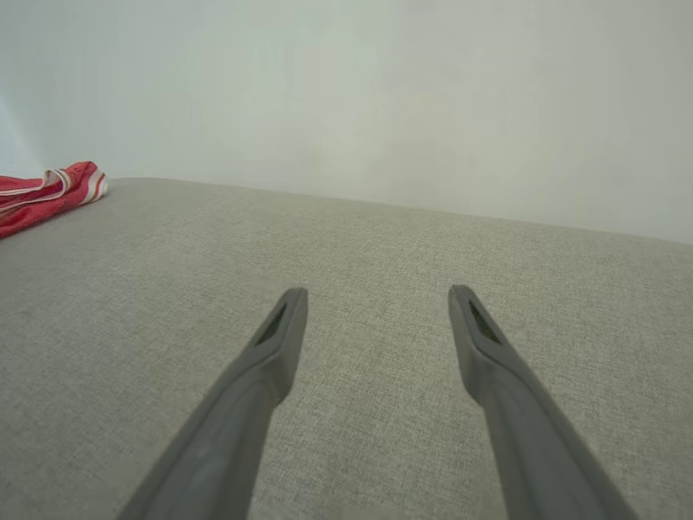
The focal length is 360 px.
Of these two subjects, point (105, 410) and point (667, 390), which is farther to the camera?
point (105, 410)

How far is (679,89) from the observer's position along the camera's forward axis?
0.33 meters

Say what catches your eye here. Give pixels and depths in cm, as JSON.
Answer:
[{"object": "pale wall", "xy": [433, 108], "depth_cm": 46.2}]

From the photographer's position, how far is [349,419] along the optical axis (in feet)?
0.50

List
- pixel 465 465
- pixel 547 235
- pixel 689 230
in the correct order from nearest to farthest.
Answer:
pixel 465 465 → pixel 547 235 → pixel 689 230

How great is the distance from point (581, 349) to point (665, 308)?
0.07m

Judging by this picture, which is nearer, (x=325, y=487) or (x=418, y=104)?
(x=325, y=487)

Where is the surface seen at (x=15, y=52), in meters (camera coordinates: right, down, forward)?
(-0.705, -0.442, 0.817)

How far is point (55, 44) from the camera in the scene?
0.74 m

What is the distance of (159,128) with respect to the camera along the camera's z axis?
72.0cm

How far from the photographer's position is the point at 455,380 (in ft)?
0.53

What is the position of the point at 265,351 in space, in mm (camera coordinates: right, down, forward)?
(-19, 22, 85)

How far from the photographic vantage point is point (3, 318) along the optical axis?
0.845 ft

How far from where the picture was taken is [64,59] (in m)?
0.75

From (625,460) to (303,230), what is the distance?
0.27 metres

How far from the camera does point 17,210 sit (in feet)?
1.31

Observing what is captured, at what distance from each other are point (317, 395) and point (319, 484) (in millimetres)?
41

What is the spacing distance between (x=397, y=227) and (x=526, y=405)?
25.7 cm
